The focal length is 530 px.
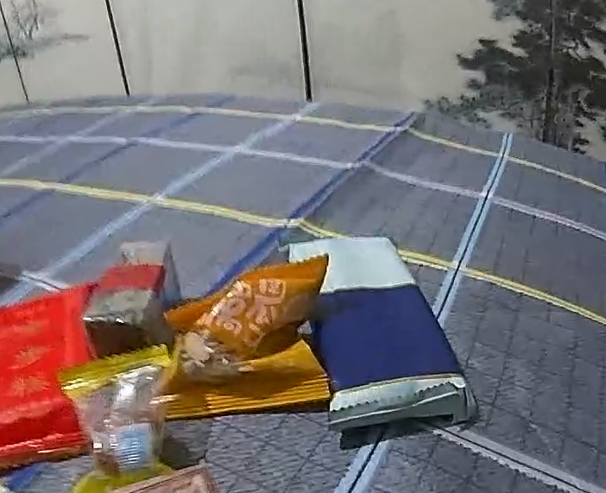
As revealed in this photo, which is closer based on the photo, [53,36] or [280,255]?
[280,255]

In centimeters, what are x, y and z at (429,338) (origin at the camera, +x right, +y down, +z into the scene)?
(5.1, 3.4, 20.5)

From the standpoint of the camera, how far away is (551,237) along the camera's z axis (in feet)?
1.052

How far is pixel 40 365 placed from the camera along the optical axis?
0.639 feet

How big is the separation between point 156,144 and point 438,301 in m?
0.320

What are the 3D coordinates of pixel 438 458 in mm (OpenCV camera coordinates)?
(50, 70, 174)

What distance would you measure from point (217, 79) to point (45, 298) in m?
1.056

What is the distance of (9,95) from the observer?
1.537 meters

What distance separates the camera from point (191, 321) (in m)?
0.195

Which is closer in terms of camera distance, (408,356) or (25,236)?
(408,356)

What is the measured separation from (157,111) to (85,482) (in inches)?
19.70

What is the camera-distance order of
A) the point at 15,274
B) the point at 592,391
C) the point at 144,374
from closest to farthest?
1. the point at 144,374
2. the point at 592,391
3. the point at 15,274

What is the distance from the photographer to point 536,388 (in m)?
0.205

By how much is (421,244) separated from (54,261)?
8.51 inches

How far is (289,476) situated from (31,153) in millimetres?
469

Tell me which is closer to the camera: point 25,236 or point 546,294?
point 546,294

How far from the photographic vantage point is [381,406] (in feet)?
0.577

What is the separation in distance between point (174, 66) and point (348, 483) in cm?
122.7

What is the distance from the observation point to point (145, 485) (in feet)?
0.442

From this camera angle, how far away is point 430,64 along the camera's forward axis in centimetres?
98.5

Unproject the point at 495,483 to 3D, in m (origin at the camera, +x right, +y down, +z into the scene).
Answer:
(0.071, 0.075, 0.164)

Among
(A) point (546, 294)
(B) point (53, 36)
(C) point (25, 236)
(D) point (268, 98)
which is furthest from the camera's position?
(B) point (53, 36)

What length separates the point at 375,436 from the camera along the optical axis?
18.2 cm
